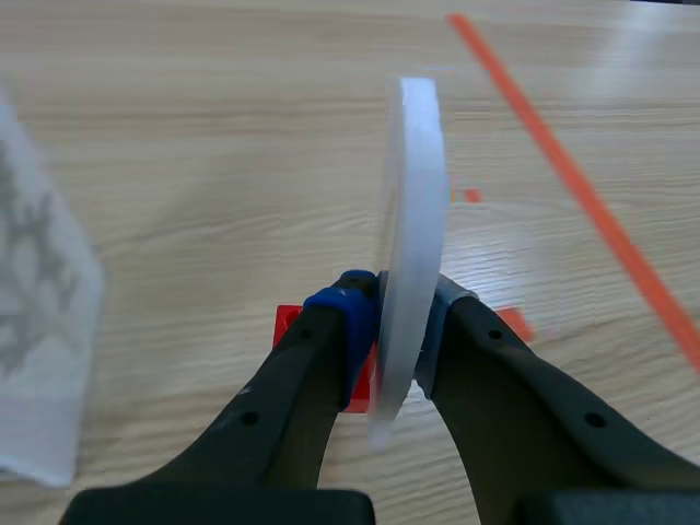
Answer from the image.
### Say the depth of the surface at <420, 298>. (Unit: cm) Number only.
10.3

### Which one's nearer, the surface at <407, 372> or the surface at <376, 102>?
surface at <407, 372>

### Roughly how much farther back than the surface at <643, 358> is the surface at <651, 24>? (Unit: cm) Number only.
25.6

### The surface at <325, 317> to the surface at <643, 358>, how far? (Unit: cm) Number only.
18.3

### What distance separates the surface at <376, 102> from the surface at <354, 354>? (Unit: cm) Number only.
22.3

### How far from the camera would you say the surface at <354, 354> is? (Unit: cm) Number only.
13.4

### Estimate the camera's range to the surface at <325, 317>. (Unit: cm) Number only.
12.2

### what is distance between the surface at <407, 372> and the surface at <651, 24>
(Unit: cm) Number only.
56.1

